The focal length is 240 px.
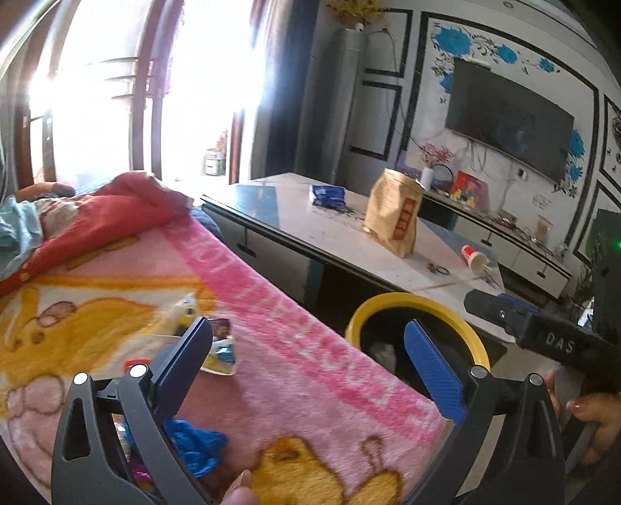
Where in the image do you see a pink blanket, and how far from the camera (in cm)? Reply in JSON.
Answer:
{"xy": [311, 350], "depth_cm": 25.1}

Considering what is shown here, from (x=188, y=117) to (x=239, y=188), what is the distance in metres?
1.610

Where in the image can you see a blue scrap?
(194, 447)

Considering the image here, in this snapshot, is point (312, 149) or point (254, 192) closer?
point (254, 192)

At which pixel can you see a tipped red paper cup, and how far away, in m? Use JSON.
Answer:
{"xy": [474, 258], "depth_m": 0.733}

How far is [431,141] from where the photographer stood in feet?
5.942

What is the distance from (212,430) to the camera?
152mm

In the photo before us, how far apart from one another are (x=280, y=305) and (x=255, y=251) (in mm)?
626

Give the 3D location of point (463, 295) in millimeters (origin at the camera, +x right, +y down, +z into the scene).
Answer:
(477, 123, 617)

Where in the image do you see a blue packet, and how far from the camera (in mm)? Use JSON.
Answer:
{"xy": [328, 194], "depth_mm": 1038}

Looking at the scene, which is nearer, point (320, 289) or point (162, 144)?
point (320, 289)

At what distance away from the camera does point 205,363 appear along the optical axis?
18.2 cm

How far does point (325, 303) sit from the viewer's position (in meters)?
0.790

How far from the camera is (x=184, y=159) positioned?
2.389 metres

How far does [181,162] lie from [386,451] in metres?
3.011

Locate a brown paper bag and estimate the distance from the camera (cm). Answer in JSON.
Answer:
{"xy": [396, 218], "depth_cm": 71.1}

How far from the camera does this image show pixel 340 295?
2.413ft

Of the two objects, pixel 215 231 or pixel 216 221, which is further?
pixel 216 221

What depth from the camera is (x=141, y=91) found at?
0.919 metres

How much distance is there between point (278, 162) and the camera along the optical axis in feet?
6.262

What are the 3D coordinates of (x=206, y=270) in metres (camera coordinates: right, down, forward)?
(-0.153, 0.022, 0.335)

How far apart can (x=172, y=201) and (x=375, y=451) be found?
0.519m
